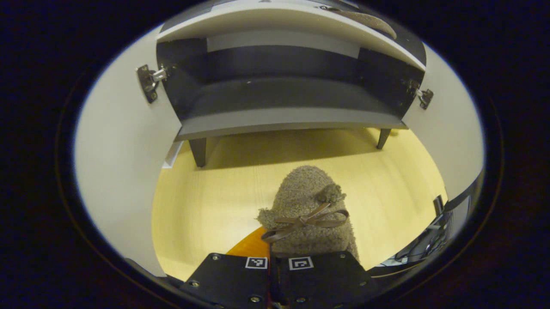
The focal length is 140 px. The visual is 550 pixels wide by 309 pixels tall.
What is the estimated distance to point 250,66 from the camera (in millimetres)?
269

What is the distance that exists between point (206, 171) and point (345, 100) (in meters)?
0.291

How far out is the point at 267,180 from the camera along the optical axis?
225 mm

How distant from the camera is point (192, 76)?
0.633ft

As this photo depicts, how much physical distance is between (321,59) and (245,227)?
0.451 m

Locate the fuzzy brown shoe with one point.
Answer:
(307,210)

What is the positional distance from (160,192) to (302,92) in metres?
0.346

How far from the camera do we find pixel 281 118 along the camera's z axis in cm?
16.0

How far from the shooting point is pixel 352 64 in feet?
0.857

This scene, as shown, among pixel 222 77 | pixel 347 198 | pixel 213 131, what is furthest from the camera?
pixel 222 77

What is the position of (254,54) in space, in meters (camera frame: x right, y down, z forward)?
(-0.051, -0.281, 0.244)

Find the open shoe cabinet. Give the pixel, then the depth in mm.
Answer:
(279, 101), 185 mm

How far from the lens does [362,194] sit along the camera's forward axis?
0.662ft

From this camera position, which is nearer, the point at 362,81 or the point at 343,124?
the point at 343,124

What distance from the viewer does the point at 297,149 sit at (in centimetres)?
26.8

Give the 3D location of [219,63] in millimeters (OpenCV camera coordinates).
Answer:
(-137, -262, 244)

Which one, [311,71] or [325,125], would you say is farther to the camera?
[311,71]

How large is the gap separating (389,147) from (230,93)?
39.9cm

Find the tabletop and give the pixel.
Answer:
(206, 206)

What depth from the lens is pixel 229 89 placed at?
21.7cm
